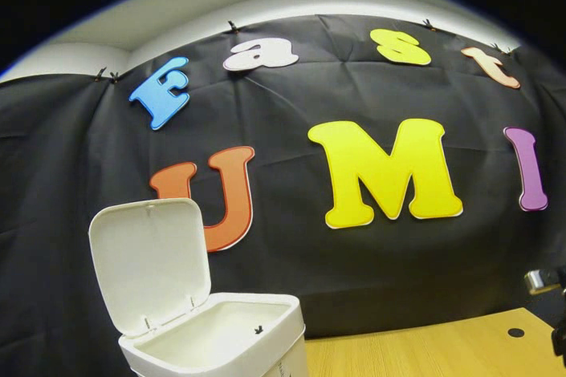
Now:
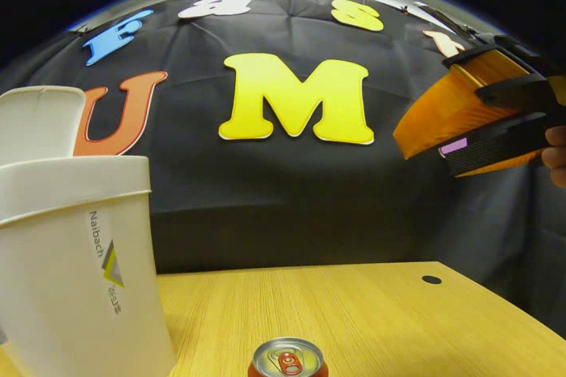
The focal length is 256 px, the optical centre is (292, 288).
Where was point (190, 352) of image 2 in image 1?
out of view
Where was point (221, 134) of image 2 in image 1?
[329, 223]
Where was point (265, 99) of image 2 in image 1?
[360, 179]
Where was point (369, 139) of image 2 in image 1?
[459, 209]
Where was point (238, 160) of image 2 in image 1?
[348, 247]
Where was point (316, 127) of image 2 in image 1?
[412, 206]
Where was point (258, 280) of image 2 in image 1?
[372, 346]
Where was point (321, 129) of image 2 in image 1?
[416, 207]
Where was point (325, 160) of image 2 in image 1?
[424, 238]
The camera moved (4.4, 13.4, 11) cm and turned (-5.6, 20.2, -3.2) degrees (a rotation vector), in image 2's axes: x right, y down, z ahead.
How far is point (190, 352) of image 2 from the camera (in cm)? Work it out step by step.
In image 1: out of view, so can't triangulate
Depth ≈ 34.4 cm
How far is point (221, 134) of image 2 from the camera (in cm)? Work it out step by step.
In image 1: (329, 223)
Lens distortion: too large to triangulate
Depth ≈ 42.0 cm
